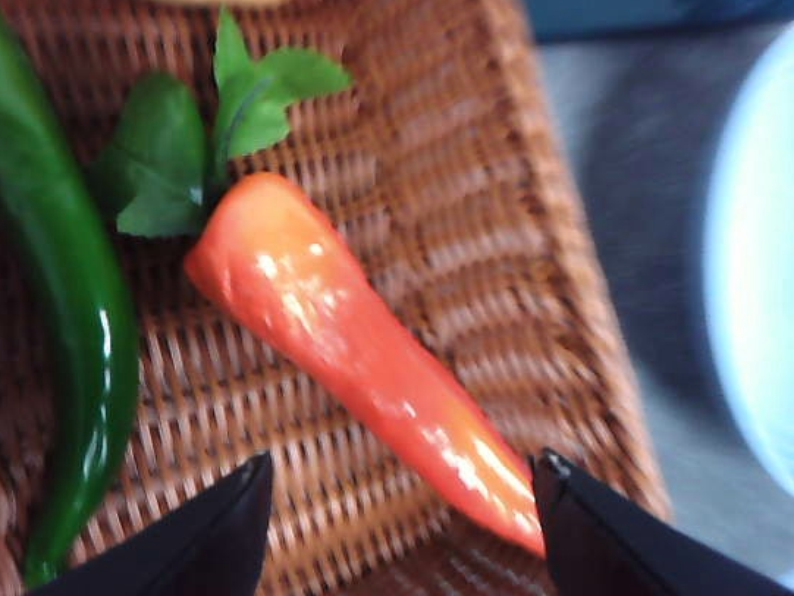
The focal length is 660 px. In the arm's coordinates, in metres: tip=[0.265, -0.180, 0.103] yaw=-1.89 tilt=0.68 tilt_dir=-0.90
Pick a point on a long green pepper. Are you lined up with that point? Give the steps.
Long green pepper: at (50, 294)
Going straight down, the gripper lands at: (295, 472)
Offset right in the image ~ -0.070 m
Offset up in the image ~ 0.043 m
Image right, in the arm's axes = (cos(yaw), sin(yaw)) = (cos(-1.89), sin(-1.89)) = (-0.314, -0.949)
Image up, in the arm's axes = (-sin(yaw), cos(yaw)) = (0.949, -0.314)
Move = offset right * image right + offset up * image up = -0.070 * (-0.314, -0.949) + 0.043 * (0.949, -0.314) = (0.063, 0.053) m
New position = tip + move = (0.265, -0.180) + (0.063, 0.053) = (0.328, -0.127) m
Distance to move = sqrt(0.063**2 + 0.053**2) = 0.082 m
Lined up (within 0.02 m)? 0.082 >= 0.02, so no
